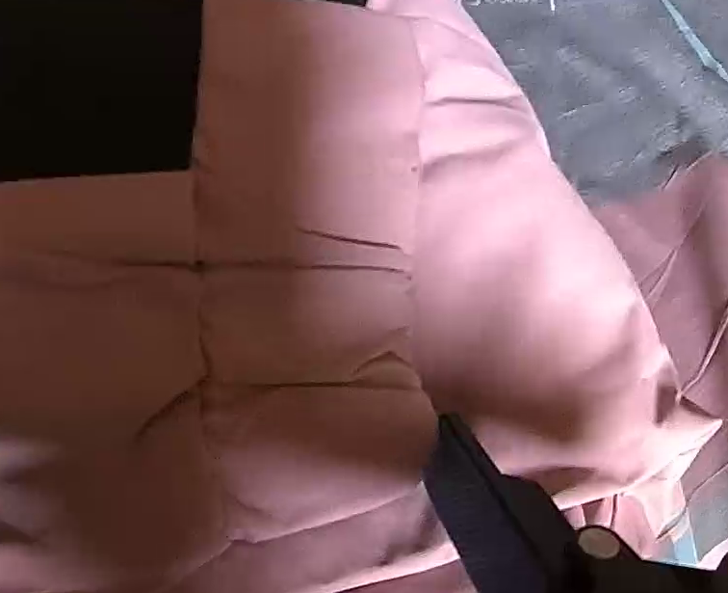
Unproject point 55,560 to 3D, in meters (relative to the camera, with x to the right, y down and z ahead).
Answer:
(-0.057, 0.054, 0.097)

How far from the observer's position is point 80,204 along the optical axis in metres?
0.097

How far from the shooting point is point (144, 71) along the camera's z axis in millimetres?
98

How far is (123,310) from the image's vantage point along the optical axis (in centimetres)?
10.3

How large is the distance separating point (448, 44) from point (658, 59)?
19.9 centimetres

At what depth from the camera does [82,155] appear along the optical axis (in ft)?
0.315

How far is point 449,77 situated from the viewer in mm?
138

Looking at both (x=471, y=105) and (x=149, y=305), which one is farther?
(x=471, y=105)

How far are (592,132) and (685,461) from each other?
146 mm

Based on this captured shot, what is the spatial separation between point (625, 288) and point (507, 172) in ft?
0.132

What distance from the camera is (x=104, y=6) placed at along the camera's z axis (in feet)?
0.314

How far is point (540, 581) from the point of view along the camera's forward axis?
76 mm

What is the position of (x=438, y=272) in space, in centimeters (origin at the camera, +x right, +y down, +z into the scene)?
(1.7, -0.5, 13.0)

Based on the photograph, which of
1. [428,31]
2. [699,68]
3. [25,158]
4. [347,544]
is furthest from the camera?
[699,68]

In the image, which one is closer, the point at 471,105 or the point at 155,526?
the point at 155,526

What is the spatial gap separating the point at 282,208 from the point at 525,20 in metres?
0.213

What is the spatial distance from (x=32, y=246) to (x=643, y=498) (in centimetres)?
15.6

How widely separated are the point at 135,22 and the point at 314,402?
0.082 meters

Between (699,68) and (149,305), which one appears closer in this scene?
(149,305)

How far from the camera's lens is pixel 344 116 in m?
0.111

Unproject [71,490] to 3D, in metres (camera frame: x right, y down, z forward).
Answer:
(-0.055, 0.039, 0.100)

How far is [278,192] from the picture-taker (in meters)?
0.109

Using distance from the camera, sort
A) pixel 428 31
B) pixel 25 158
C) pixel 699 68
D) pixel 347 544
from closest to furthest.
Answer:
pixel 25 158 → pixel 347 544 → pixel 428 31 → pixel 699 68
